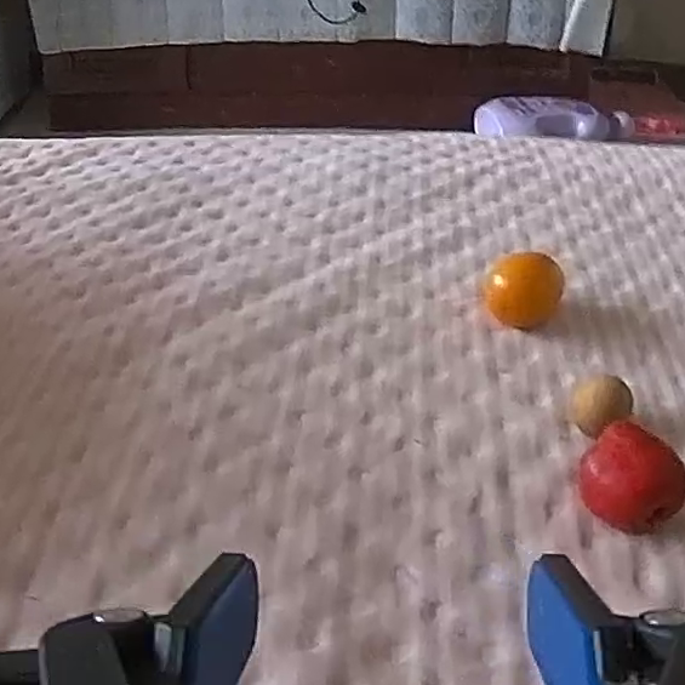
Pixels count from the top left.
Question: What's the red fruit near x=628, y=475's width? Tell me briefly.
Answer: The red fruit near x=628, y=475 is roughly 36 millimeters across.

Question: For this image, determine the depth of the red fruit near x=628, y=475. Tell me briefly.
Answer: The range from the camera to the red fruit near x=628, y=475 is 278 millimeters.

